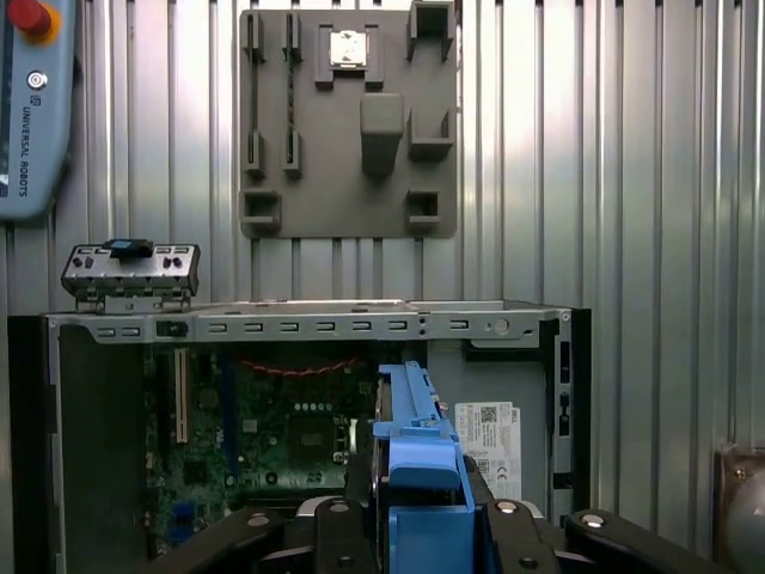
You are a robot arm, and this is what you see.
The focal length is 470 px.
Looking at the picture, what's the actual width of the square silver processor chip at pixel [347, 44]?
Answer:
3.3 cm
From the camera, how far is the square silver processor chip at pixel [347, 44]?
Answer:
43.7 cm
